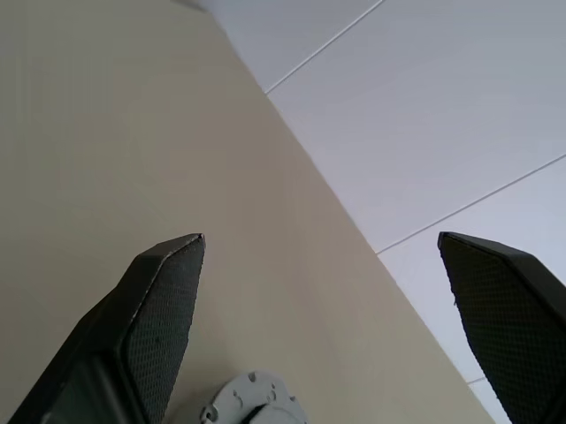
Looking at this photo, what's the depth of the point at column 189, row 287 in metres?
0.092 metres
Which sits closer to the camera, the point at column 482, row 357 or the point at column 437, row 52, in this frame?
the point at column 482, row 357
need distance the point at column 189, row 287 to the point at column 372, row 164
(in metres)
0.599 metres
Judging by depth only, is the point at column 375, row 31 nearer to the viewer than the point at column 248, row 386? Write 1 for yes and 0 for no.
0
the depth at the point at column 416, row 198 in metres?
0.653 metres
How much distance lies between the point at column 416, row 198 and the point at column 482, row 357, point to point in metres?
0.614 metres
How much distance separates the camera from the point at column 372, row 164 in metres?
0.647 metres
